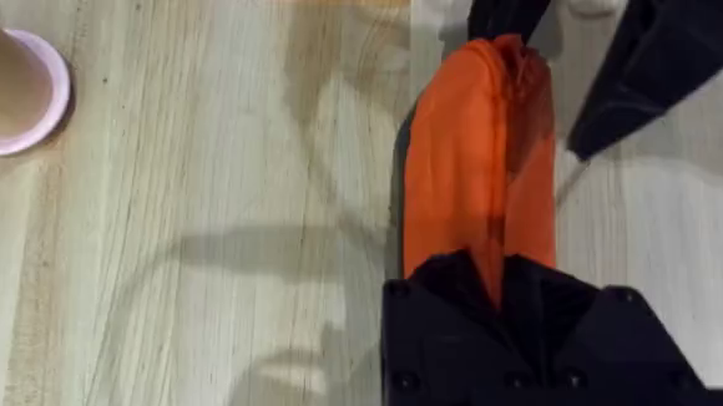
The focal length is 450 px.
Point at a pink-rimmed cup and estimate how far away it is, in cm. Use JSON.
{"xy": [15, 89], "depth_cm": 24.8}
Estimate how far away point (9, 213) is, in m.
0.27
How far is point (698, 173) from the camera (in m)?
0.29
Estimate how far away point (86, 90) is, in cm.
28.4
